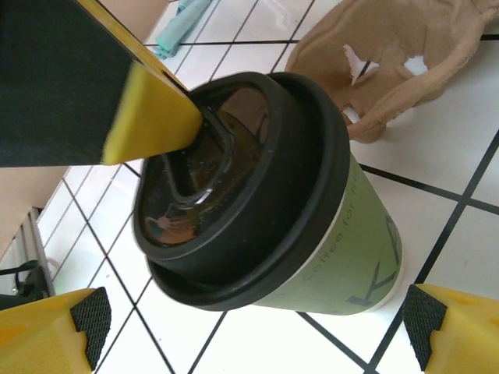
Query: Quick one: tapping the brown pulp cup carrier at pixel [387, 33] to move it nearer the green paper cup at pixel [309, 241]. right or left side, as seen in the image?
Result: right
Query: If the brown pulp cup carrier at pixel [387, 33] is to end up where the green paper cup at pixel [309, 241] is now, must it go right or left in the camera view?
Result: left
